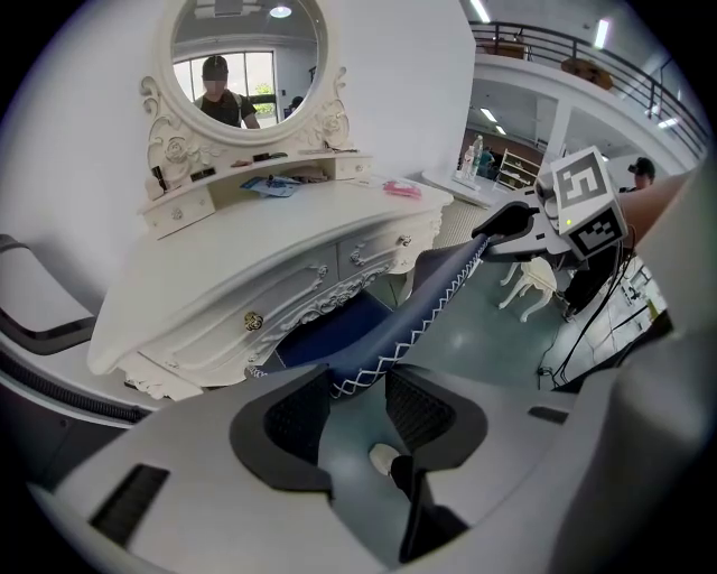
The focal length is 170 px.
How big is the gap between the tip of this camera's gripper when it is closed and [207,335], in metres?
0.25

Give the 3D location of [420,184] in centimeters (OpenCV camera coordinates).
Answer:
(24.3, -38.8, 57.2)

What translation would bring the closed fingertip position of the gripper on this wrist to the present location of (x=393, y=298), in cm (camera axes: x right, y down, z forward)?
(25.0, 4.4, 107.3)

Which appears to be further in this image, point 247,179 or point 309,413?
point 247,179

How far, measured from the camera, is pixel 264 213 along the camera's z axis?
12.90 inches

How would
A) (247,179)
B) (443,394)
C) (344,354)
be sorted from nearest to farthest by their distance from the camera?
(443,394) → (344,354) → (247,179)

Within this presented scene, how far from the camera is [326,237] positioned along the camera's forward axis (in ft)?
0.91

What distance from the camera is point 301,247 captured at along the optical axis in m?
0.25

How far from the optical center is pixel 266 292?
0.26 metres

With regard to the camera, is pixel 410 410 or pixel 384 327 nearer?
pixel 410 410

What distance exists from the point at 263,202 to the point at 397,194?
1.179 ft

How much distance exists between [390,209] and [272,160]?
1.182ft

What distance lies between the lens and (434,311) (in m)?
0.11

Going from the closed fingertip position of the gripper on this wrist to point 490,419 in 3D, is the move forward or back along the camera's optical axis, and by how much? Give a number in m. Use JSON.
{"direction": "back", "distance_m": 0.066}

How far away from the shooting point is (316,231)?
0.28 meters

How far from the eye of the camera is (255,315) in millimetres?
251

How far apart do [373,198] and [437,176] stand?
0.68m

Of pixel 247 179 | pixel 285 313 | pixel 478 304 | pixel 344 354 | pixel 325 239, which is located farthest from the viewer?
pixel 478 304

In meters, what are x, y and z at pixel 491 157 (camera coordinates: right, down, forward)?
(4.554, -4.353, 4.014)

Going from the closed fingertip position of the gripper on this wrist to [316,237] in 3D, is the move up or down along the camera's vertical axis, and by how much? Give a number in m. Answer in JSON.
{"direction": "up", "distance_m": 0.133}

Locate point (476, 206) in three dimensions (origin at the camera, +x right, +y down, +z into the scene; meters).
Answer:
(0.538, -0.354, 0.630)

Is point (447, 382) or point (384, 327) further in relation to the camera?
point (384, 327)

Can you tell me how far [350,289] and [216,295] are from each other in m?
0.30

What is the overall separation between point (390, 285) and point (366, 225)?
976 mm

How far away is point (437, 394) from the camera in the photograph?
0.07 m

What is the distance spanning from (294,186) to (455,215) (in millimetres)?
716

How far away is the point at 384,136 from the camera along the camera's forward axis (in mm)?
645
